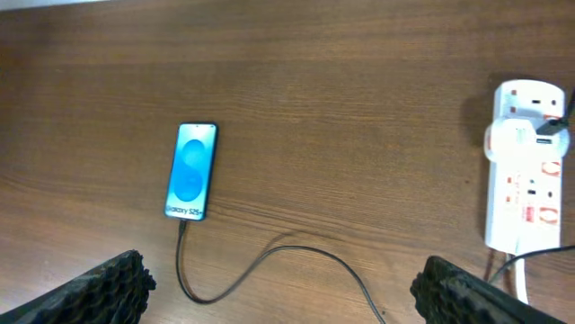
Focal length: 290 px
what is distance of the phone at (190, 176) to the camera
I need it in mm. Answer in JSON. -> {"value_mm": 473}
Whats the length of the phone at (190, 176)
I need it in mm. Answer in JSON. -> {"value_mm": 157}
